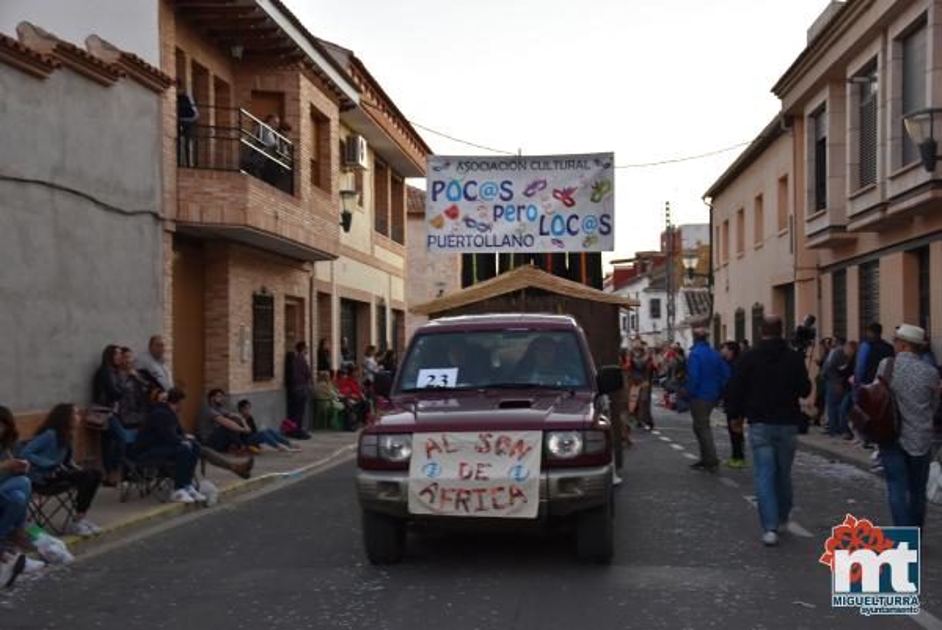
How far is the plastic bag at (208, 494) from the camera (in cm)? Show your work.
Edge pixels: (203, 479), (215, 504)
Actual size ≈ 30.0 cm
Size in pixels = √((215 − 203)² + (504 − 479)²) = 28 px
Focal length ≈ 1060 px
Depth = focal length × actual size / size in pixels = 1060 × 30.0 / 28 = 1135.7 cm
